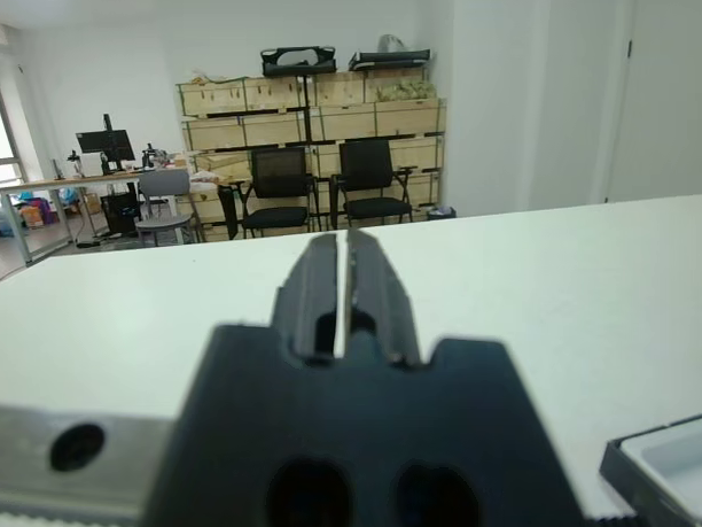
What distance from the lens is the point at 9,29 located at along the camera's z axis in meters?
3.061

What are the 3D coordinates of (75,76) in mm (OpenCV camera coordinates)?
(-2724, -1852, 3219)

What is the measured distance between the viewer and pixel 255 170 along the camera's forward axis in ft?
8.433

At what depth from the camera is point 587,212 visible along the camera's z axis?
0.699 m

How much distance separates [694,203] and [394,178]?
2.234 meters

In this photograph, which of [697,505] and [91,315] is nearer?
[697,505]

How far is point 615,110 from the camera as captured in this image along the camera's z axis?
2.121m

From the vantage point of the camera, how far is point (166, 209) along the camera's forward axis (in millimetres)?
2828

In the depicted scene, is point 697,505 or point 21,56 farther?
point 21,56

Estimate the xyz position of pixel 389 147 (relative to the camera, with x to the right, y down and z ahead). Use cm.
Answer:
(30.4, -92.3, 272.0)

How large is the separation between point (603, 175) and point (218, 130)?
280.7 centimetres

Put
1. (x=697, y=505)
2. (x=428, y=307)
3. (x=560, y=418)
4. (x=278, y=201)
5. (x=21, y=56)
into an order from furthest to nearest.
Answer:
(x=21, y=56) → (x=278, y=201) → (x=428, y=307) → (x=560, y=418) → (x=697, y=505)

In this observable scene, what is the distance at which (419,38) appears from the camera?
3059 millimetres

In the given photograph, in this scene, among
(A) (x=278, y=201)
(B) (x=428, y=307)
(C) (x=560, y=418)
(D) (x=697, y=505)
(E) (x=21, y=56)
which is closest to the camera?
(D) (x=697, y=505)

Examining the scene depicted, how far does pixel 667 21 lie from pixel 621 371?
2.459 m

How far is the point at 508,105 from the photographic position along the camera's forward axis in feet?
7.961

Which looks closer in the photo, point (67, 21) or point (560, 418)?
point (560, 418)

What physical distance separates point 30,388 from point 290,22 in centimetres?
353.3

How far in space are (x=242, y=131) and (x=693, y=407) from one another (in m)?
3.009

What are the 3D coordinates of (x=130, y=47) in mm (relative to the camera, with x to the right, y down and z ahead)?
(-2120, -2074, 3172)

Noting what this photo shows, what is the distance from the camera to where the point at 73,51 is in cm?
315.6

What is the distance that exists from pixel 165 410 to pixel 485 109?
281.2cm

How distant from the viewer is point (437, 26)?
2.683 m
